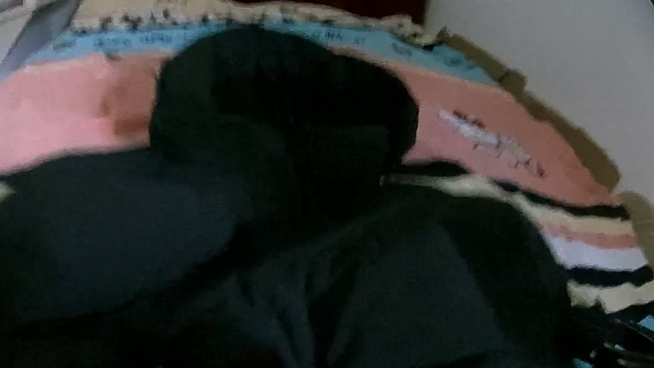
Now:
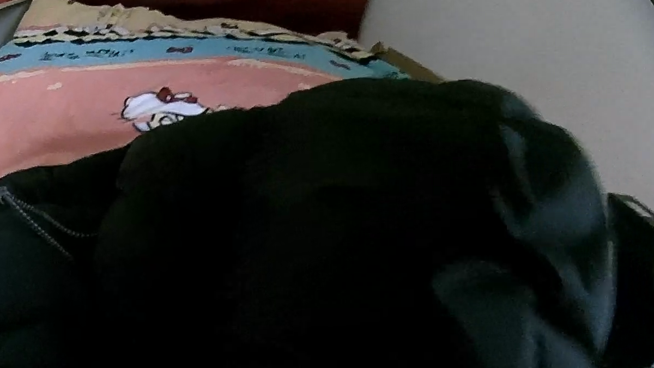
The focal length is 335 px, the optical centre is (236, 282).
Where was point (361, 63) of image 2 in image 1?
[425, 49]
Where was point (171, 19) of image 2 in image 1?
[229, 4]
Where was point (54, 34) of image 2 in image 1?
[110, 22]
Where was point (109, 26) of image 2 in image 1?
[165, 13]
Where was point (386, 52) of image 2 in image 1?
[451, 38]
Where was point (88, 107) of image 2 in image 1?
[132, 94]
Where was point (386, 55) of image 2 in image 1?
[451, 41]
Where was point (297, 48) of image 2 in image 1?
[356, 33]
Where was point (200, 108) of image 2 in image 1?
hidden
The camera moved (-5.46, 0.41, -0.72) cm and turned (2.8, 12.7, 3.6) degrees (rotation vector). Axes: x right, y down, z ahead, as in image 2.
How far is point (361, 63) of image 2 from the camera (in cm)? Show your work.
In image 1: (425, 49)
Lens distortion: too large to triangulate
Depth by eye ≈ 102.3 cm
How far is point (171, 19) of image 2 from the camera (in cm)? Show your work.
In image 1: (229, 4)
Lens distortion: too large to triangulate
Depth by eye ≈ 95.5 cm
